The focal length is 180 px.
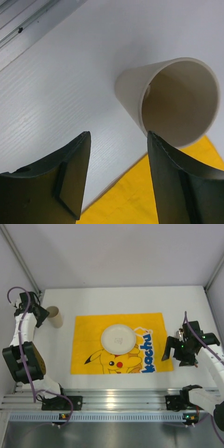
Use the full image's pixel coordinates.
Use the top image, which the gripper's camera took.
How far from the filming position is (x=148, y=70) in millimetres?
171

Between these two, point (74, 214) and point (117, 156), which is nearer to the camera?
point (74, 214)

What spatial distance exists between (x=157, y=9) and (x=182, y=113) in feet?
0.549

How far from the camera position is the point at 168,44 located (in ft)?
0.938

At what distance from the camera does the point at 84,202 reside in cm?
31.4

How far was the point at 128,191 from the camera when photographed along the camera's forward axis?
13.02 inches

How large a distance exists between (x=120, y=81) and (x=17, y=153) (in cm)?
18.2

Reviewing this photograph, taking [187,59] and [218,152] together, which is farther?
[218,152]

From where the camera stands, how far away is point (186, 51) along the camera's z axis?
297mm

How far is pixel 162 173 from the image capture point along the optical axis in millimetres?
96

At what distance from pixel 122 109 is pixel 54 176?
22.7 centimetres

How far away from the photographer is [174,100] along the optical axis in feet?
0.743

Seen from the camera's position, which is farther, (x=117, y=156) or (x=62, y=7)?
(x=117, y=156)

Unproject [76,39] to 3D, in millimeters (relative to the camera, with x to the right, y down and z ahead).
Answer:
(-49, -99, 251)

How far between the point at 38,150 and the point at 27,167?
0.695 feet

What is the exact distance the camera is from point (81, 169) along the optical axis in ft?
0.376

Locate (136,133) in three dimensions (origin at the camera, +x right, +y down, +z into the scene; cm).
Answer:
(4.2, 3.6, 30.9)
